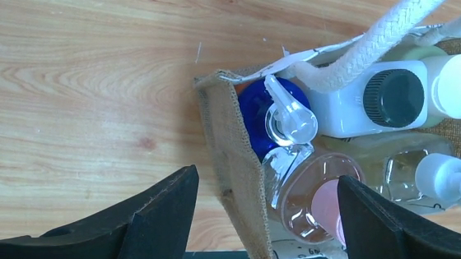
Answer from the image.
Q: Planning a pinch grasp: is the black cap narrower than the 2 cm finger gap? True or false?
A: False
Q: Work out how far the canvas bag is from the camera's viewpoint. No need to be exact. Reply in plain English.
A: The picture puts the canvas bag at a depth of 20 cm.
